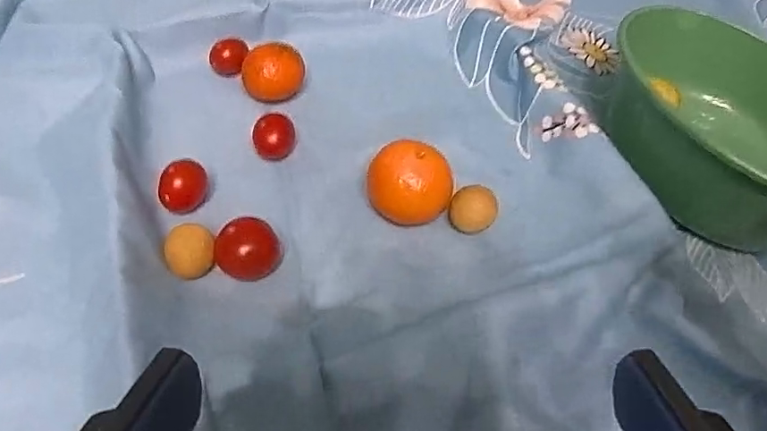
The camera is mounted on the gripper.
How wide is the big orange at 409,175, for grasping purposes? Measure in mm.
About 45 millimeters.
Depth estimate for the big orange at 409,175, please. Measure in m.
About 0.277 meters.
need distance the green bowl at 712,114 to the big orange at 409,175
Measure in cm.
About 28.5 centimeters.
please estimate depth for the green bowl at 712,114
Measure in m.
About 0.402 meters.
